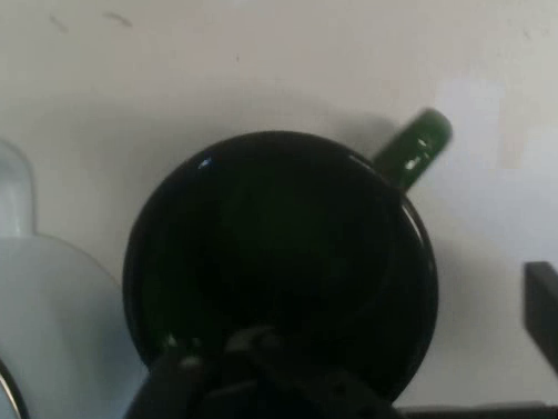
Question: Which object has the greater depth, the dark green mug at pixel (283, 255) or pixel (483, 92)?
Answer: pixel (483, 92)

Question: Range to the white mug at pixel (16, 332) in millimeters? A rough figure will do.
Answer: approximately 202 millimetres

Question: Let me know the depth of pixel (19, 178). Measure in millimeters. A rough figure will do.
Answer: approximately 276 millimetres

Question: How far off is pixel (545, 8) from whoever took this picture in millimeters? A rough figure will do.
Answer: approximately 244 millimetres

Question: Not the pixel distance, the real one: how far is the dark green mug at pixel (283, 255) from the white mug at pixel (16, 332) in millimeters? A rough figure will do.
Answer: approximately 83 millimetres

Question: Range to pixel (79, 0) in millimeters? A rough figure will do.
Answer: approximately 271 millimetres

